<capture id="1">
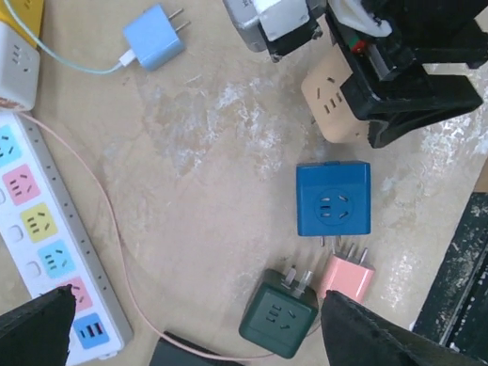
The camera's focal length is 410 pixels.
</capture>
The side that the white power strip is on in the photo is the left.
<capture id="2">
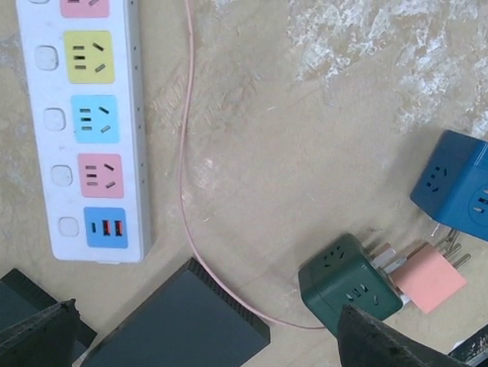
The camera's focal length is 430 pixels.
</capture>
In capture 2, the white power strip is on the left.
